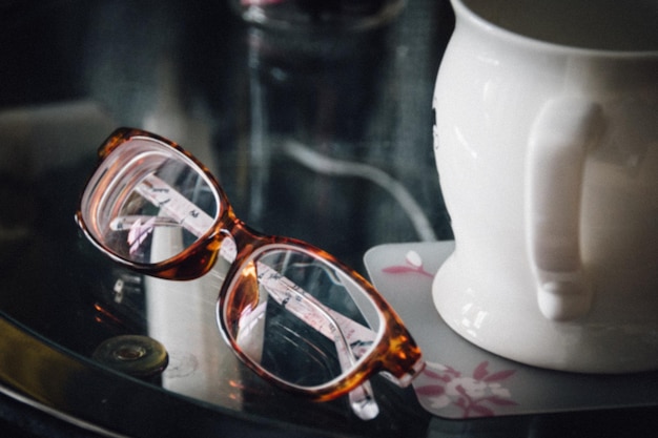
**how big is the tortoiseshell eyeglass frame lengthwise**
about 137 millimetres

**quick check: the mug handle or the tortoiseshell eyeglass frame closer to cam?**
the mug handle

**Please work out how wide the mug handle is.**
about 16 millimetres

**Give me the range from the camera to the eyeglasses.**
about 517 millimetres

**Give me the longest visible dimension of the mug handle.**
about 68 millimetres

